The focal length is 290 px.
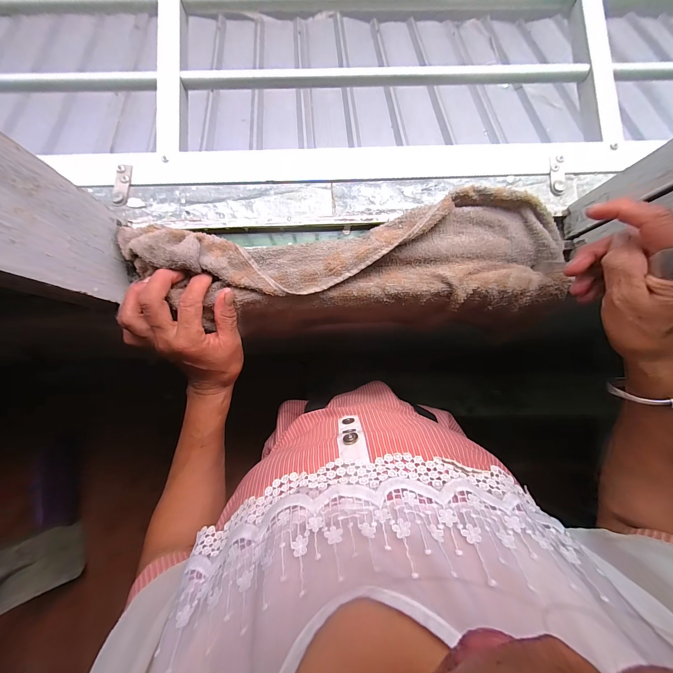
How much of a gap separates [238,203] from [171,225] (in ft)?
0.255

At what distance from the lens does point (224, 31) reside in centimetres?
161.6

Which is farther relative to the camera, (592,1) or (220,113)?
(220,113)

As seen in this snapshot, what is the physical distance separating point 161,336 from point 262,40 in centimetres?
209.1

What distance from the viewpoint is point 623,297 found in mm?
233

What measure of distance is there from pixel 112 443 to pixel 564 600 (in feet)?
5.509

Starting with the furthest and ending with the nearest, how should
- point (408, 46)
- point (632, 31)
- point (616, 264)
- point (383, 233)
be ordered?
point (408, 46) → point (632, 31) → point (383, 233) → point (616, 264)

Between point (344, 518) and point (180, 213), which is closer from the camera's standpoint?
point (344, 518)

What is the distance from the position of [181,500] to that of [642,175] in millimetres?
558

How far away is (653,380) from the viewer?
9.43 inches

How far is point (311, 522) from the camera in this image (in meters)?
0.207

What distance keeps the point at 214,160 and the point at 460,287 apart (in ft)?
1.137

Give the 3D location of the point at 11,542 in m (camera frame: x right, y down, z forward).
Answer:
(-1.202, 0.761, 1.084)

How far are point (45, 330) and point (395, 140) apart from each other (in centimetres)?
164.3

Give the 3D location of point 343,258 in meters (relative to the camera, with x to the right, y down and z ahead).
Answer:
(0.008, -0.084, 0.315)

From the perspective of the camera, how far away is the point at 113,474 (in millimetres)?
1339

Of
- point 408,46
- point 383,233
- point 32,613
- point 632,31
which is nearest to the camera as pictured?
point 383,233

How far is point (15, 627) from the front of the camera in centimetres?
104.5

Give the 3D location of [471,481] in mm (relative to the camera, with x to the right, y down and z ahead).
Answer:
(106, 114, 232)

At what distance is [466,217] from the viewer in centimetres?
33.3

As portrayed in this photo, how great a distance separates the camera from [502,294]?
0.334 m

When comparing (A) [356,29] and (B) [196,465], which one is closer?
(B) [196,465]

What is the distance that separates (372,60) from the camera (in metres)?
1.559
